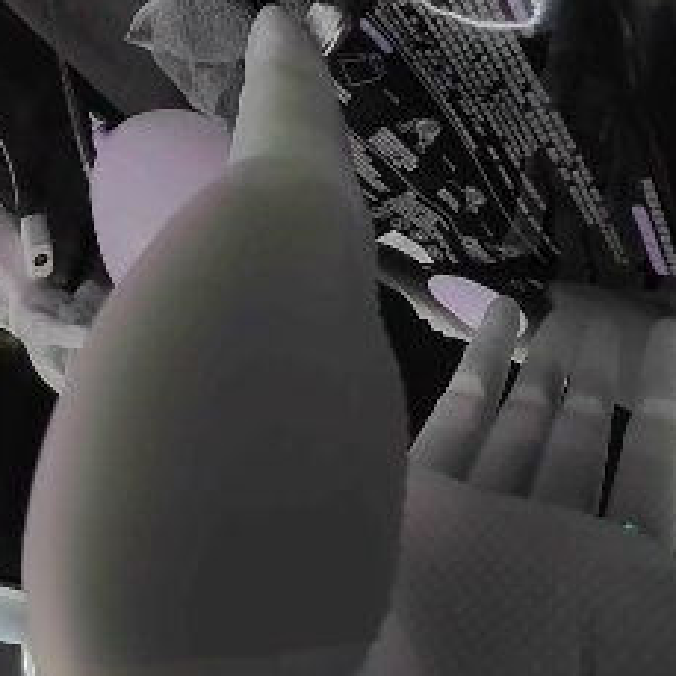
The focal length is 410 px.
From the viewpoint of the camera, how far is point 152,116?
28.7 cm

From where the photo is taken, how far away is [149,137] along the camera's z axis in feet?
0.911

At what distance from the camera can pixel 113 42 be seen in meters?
0.333

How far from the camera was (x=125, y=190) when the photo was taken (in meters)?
0.275

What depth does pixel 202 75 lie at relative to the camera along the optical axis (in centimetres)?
17.5

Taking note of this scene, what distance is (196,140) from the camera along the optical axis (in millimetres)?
288

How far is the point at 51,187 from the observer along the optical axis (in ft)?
3.479
